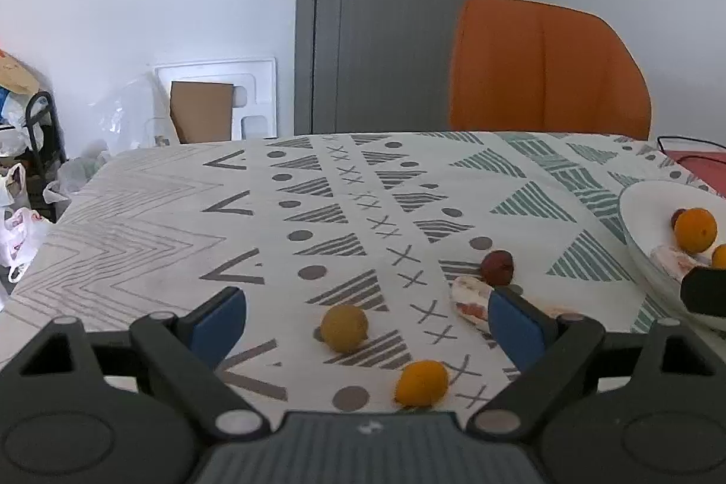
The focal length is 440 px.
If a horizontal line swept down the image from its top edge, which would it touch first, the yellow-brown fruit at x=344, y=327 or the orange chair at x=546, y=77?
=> the orange chair
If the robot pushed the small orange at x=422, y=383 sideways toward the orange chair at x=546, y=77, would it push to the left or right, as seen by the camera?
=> right
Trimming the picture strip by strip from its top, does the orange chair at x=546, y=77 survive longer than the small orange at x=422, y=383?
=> no
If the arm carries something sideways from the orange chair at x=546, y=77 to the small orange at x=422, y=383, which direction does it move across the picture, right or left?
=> left
